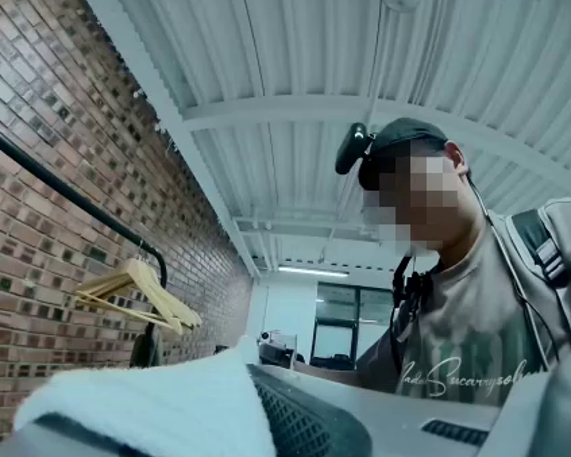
distance pixel column 223, row 295 and pixel column 153, row 202
[feet] A rough figure will do. Just the number.
=> 6
Could you check if pixel column 220, row 218 is closer to the camera than 10 feet? (Y/N)
=> Y
Can you measure pixel column 262, row 91 to pixel column 220, row 218 in feet? A rough figure will do. Just the number.
=> 4
